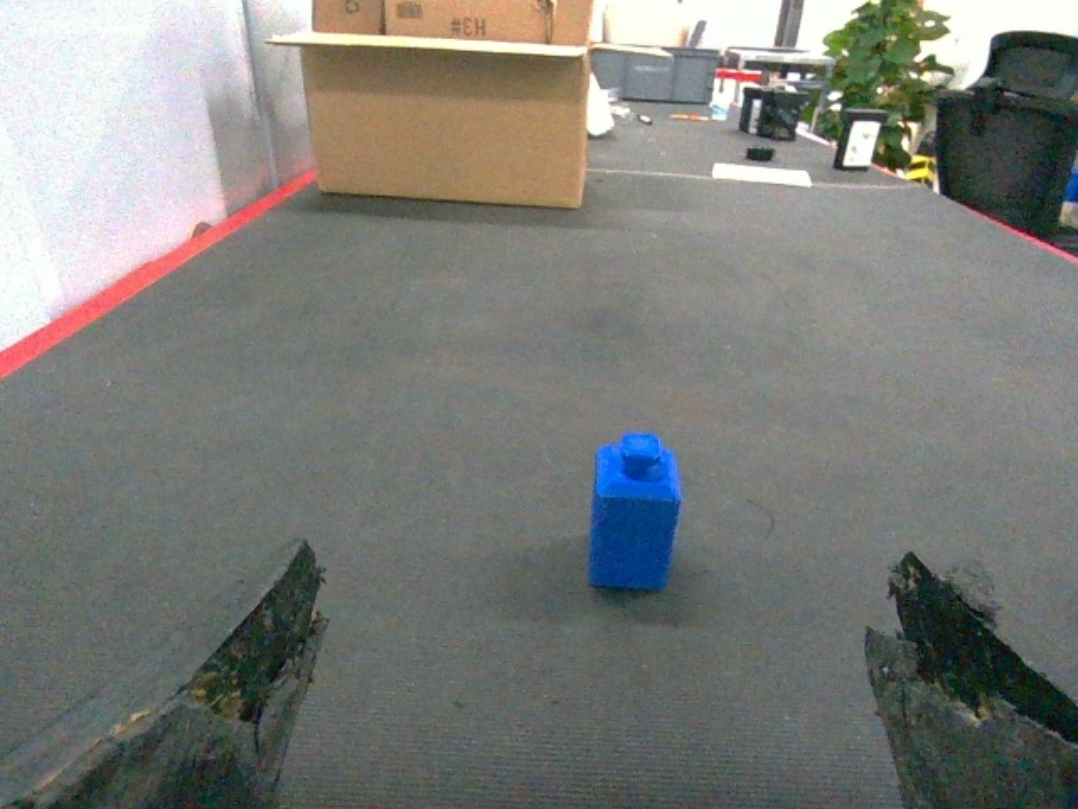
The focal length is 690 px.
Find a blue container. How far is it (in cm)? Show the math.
Location: (637, 487)
Edges: (594, 508), (678, 514)
Span in pixels = sqrt((678 - 594)**2 + (514 - 508)**2) = 84 px
Physical span ~ 4.6 cm
Depth = focal length * physical span / span in pixels = 690 * 4.6 / 84 = 37.8 cm
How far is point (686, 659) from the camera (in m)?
0.362
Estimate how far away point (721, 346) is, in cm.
71.2
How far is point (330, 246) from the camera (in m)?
0.935
